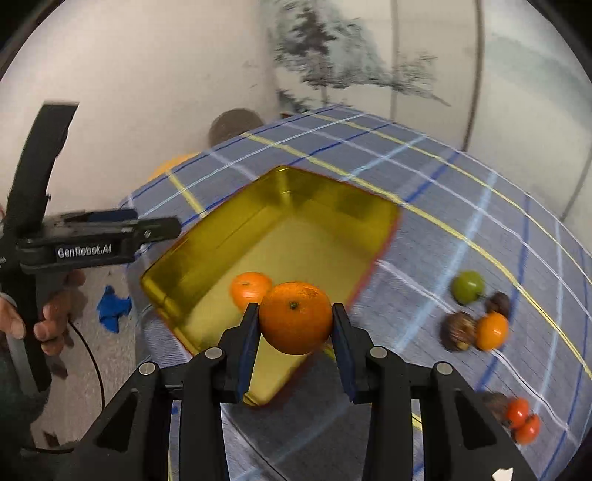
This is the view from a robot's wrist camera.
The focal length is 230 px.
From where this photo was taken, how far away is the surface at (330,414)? 14.6 cm
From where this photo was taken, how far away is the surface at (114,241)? 9.7 cm
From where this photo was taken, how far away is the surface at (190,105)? 121.4 cm
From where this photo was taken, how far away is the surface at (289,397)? 15.9 cm
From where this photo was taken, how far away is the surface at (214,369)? 6.8 cm
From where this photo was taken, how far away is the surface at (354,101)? 107.3 cm
